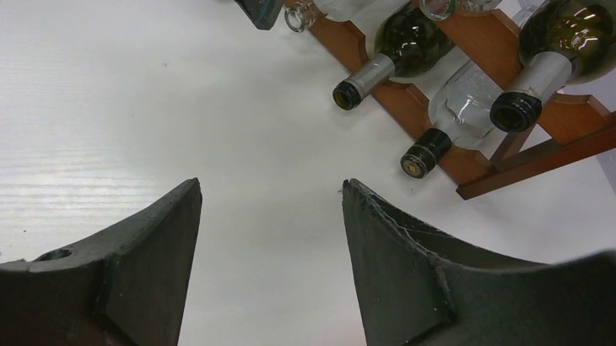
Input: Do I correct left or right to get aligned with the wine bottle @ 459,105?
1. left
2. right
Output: 2
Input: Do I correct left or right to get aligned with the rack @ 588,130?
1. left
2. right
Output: 2
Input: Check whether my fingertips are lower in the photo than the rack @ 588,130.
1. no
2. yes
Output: 2
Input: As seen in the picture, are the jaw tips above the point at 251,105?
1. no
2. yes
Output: 1
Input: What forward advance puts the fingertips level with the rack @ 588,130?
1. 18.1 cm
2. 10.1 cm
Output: 2
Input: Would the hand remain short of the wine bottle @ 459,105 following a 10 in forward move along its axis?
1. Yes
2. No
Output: 2
